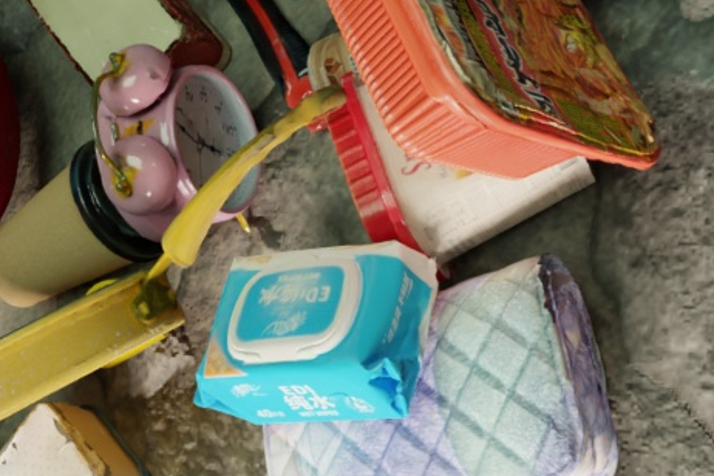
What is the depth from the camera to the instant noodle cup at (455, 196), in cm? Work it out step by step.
Edge pixels: (344, 88), (592, 180)
True span across the view ~ 15.4 cm
Span in pixels = sqrt((592 - 344)**2 + (180 - 88)**2) = 265 px
Focal length ~ 1420 px
Depth = focal length * true span / span in pixels = 1420 * 15.4 / 265 = 82.5 cm
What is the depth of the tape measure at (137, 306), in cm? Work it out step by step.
Edge pixels: (170, 284), (100, 369)
True span across the view ~ 7.7 cm
Span in pixels = sqrt((170 - 100)**2 + (369 - 284)**2) = 110 px
Depth = focal length * true span / span in pixels = 1420 * 7.7 / 110 = 99.4 cm
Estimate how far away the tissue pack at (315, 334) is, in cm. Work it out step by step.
Edge pixels: (209, 333), (426, 333)
True span across the view ~ 12.1 cm
Span in pixels = 426 - 209 = 217 px
Depth = focal length * true span / span in pixels = 1420 * 12.1 / 217 = 79.2 cm
